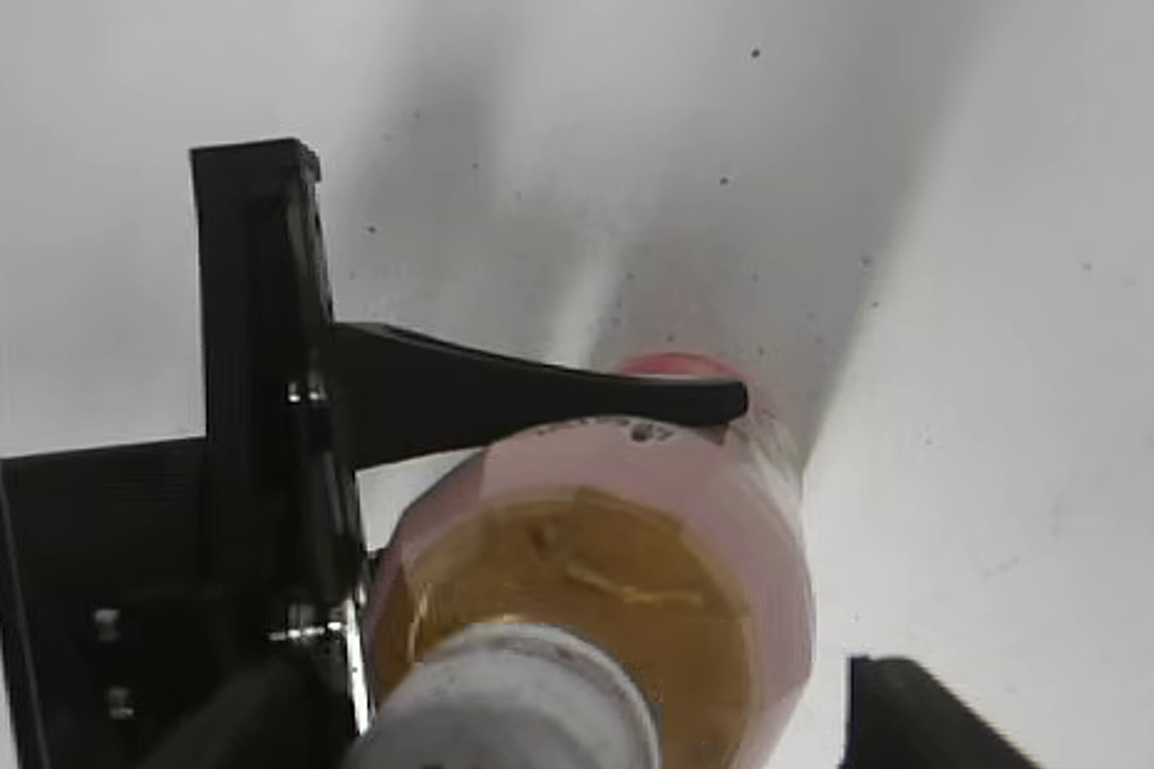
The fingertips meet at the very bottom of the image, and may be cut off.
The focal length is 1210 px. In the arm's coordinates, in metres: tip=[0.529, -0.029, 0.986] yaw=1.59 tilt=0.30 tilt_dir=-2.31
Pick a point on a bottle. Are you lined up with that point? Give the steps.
Bottle: at (606, 594)
Spot straight below the gripper: (577, 753)
Offset right in the image ≈ -0.002 m
Offset up in the image ≈ 0.009 m
Image right, in the arm's axes = (cos(yaw), sin(yaw)) = (cos(1.59), sin(1.59)) = (-0.019, 1.000)
Image up, in the arm's axes = (-sin(yaw), cos(yaw)) = (-1.000, -0.019)
Move = offset right · image right + offset up · image up = -0.002 · (-0.019, 1.000) + 0.009 · (-1.000, -0.019) = (-0.009, -0.002) m
Target = tip + move = (0.529, -0.029) + (-0.009, -0.002) = (0.520, -0.031) m
Distance to move = √((-0.009)² + (-0.002)²) = 0.009 m
Lined up (within 0.02 m)? 0.009 < 0.02, so yes
